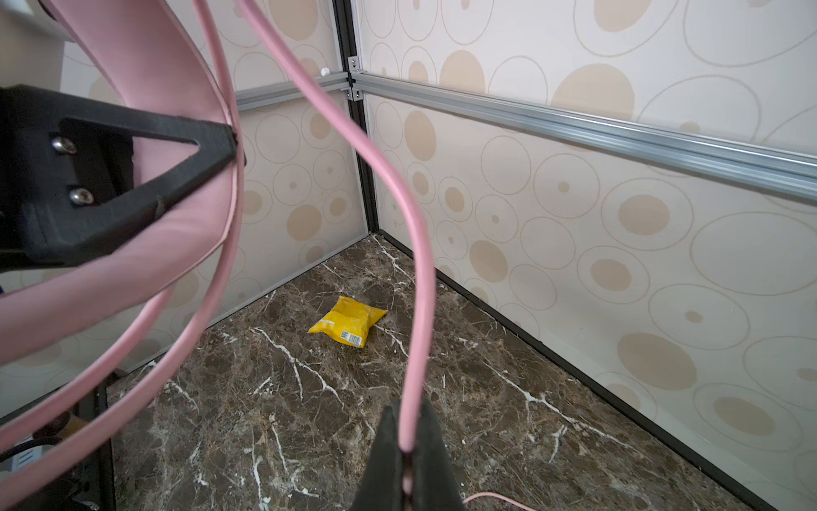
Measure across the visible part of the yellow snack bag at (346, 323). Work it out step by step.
True size: about 10.0 cm
Endpoints: (340, 342), (355, 300)
Size in pixels = sqrt((355 - 340)^2 + (342 - 300)^2) = 45 px
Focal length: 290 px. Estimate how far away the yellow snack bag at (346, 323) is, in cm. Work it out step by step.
Distance = focal length * true size / size in pixels = 290 * 10.0 / 45 = 64.4 cm
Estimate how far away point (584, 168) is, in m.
0.433
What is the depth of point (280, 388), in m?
0.573
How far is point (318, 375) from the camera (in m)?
0.590
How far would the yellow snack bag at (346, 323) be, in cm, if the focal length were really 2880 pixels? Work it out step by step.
Distance = focal length * true size / size in pixels = 2880 * 10.0 / 45 = 640.0 cm
